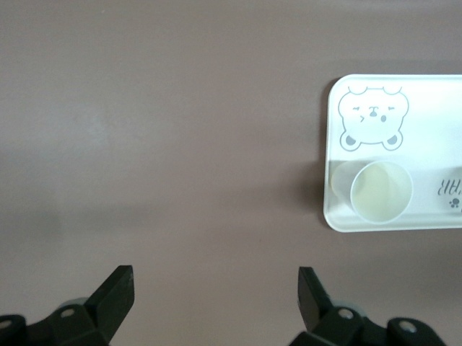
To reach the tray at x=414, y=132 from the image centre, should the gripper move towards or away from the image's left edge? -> away from
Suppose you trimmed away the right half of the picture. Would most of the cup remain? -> no
